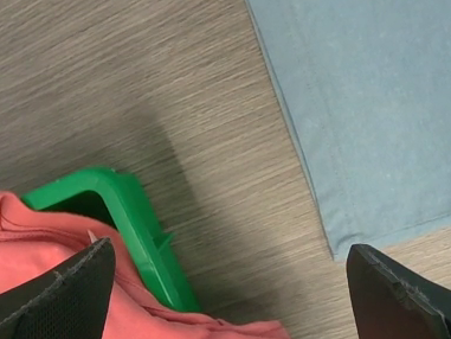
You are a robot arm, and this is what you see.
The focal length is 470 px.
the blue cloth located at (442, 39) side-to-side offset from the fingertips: 0.119 m right.
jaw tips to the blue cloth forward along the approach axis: 0.156 m.
